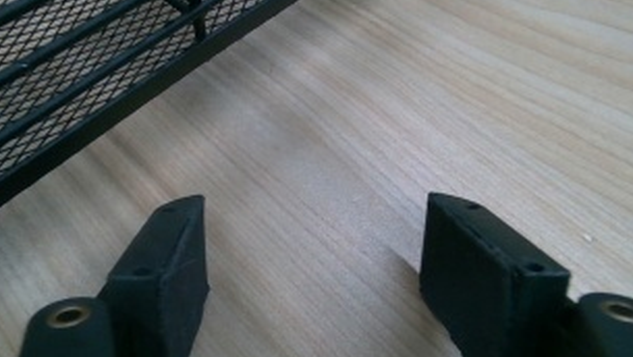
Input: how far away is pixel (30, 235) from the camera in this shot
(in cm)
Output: 11.1 cm.
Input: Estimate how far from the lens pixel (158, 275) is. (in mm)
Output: 64 mm.
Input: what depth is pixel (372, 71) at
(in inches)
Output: 5.9 in.
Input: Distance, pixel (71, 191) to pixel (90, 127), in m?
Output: 0.035 m.
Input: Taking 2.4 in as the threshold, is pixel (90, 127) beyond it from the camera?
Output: Yes.
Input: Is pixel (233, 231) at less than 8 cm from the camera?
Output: No.
